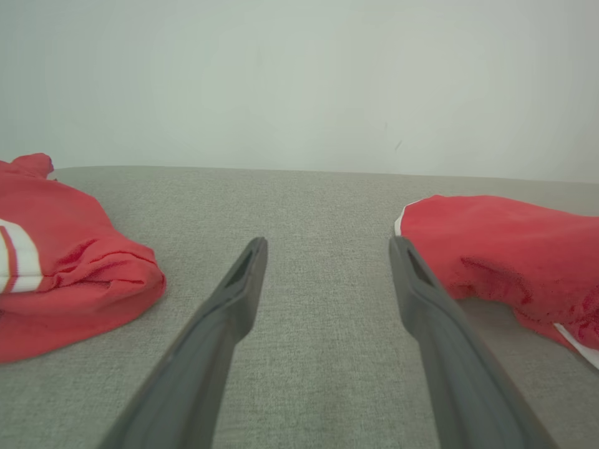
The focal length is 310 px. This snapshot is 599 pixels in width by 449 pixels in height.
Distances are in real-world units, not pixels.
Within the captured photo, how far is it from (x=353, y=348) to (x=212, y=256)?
0.14m

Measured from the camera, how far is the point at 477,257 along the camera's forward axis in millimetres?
183

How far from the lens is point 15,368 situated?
0.584 feet

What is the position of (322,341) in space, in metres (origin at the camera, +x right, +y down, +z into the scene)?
(0.015, 0.077, 0.194)

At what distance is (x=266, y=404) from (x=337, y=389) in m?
0.04

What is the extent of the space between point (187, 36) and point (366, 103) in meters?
0.33

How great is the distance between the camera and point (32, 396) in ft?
0.54

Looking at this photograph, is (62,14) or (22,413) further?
(62,14)

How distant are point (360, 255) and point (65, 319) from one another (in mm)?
212

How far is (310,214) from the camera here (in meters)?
0.32

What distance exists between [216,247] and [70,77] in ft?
1.62

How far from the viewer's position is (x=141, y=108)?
22.31 inches

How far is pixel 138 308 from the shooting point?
202mm

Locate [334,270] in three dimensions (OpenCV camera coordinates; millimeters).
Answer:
(30, 39, 248)

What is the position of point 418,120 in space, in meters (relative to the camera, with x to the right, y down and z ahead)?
(0.240, -0.211, 0.595)

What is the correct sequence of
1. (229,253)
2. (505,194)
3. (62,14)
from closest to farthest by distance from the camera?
(229,253), (505,194), (62,14)

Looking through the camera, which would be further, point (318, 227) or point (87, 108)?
point (87, 108)

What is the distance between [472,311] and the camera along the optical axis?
215 millimetres

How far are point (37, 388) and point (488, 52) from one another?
742 millimetres

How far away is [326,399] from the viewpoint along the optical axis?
0.543 ft

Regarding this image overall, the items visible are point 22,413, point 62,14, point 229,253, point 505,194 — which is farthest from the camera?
point 62,14

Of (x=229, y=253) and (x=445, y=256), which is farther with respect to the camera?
(x=229, y=253)

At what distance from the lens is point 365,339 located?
0.641 ft
